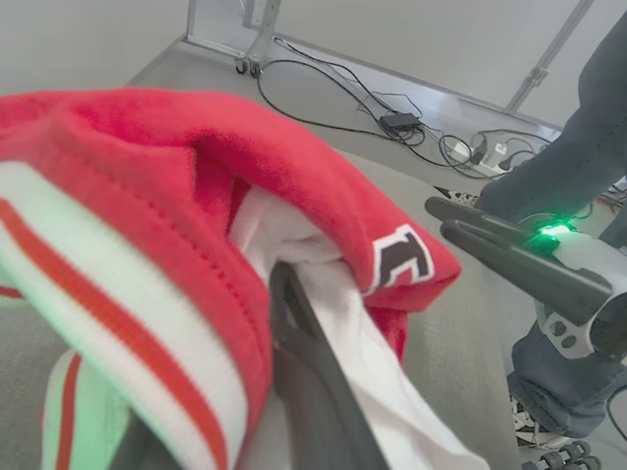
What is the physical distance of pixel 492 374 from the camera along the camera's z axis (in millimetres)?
406

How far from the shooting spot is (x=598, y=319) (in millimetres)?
274

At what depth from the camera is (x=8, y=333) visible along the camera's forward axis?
0.270 meters

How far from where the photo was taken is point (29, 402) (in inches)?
9.70
